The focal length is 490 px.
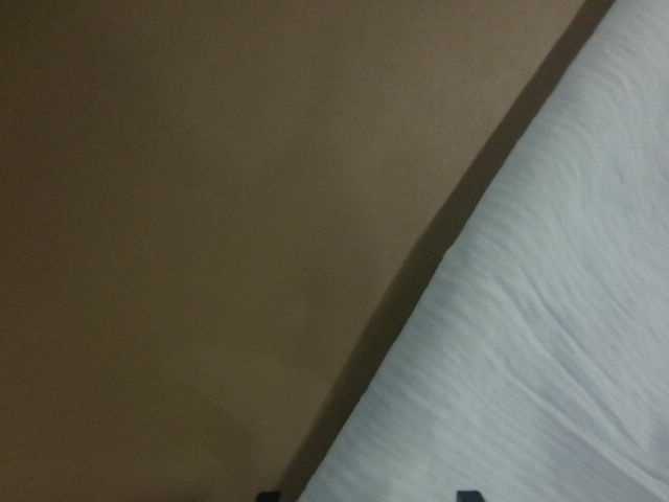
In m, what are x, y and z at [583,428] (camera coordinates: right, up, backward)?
(0.116, -0.081, -0.226)

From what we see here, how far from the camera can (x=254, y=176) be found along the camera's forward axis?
0.491 ft

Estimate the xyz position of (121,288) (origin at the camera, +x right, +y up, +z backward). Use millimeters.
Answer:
(-61, -10, -138)

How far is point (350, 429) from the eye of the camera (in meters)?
0.175

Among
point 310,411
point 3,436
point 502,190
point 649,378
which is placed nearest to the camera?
point 3,436

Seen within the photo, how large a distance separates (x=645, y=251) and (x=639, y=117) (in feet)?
0.203

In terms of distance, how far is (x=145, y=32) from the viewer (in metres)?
0.132

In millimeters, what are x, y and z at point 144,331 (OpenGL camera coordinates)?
(-56, -23, -143)

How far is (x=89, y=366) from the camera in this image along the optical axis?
0.451 ft

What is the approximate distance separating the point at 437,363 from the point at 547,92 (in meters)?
0.116

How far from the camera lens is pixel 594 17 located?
199mm

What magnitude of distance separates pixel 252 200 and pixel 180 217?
22 mm

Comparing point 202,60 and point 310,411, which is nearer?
point 202,60

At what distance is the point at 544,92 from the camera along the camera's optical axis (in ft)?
0.635

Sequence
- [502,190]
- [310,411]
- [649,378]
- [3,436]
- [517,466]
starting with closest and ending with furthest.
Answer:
[3,436], [310,411], [502,190], [517,466], [649,378]

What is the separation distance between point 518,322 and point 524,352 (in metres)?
0.014

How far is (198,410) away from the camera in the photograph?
15.2 cm

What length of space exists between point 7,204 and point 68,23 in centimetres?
4.9

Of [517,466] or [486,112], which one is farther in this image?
[517,466]

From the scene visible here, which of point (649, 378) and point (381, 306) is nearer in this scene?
point (381, 306)

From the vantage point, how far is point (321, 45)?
0.502ft

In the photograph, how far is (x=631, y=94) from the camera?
0.212 meters

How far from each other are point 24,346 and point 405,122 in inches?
5.30
